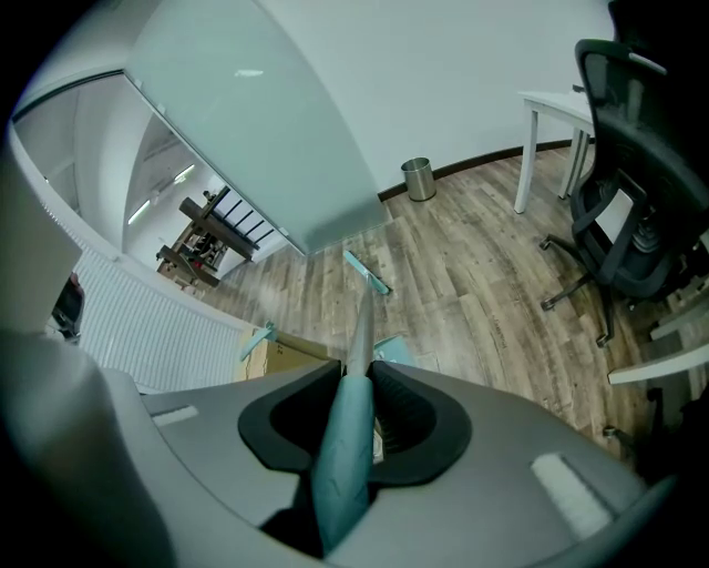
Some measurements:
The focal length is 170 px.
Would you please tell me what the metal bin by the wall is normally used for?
Holding rubbish.

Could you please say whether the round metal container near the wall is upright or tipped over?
It is standing upright.

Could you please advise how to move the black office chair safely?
Hold it firmly by the backrest and roll it slowly on its casters, keeping clear of the table legs.

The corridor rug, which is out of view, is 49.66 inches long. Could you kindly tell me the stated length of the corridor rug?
49.66 inches

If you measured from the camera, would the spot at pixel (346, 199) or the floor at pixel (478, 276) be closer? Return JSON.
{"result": "floor at pixel (478, 276)"}

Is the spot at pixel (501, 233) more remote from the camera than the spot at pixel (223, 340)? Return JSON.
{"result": true}

